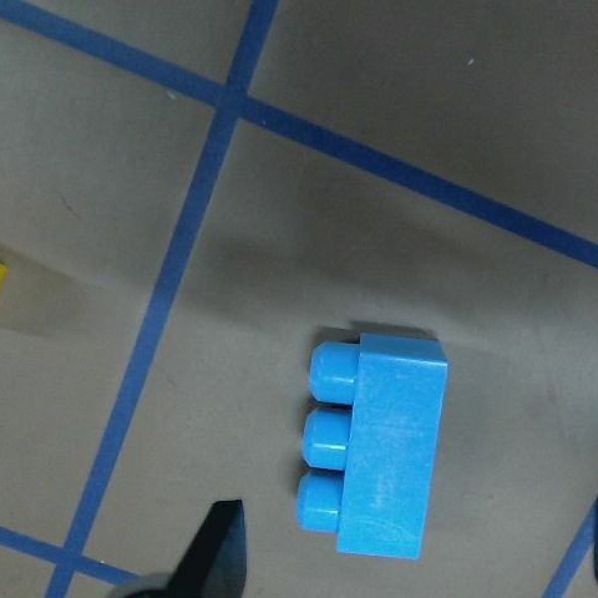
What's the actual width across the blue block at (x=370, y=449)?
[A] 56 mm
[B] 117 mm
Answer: A
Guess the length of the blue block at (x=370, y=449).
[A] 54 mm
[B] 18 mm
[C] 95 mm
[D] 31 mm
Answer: C
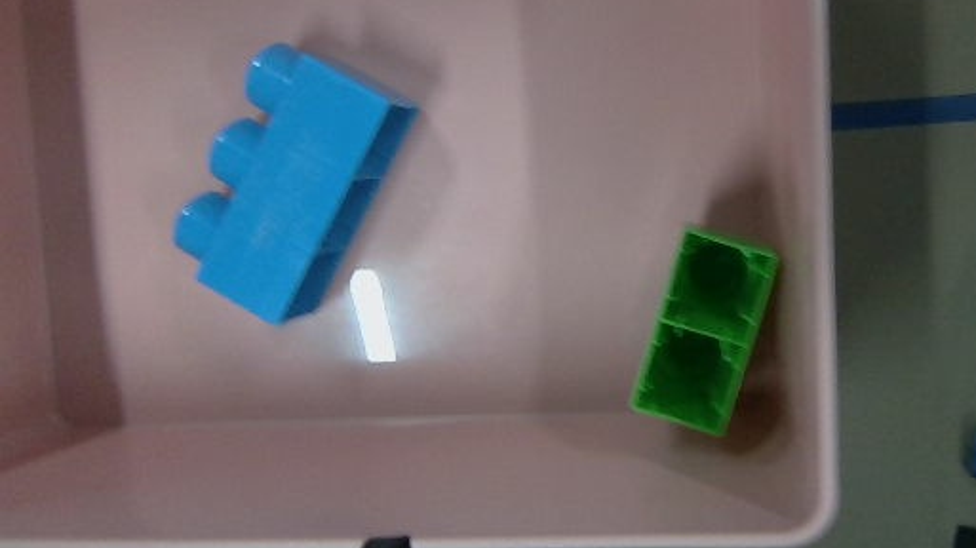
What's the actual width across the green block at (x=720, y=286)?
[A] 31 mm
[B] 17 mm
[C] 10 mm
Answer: A
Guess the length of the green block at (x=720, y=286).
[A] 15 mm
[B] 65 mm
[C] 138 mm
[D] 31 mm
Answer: B
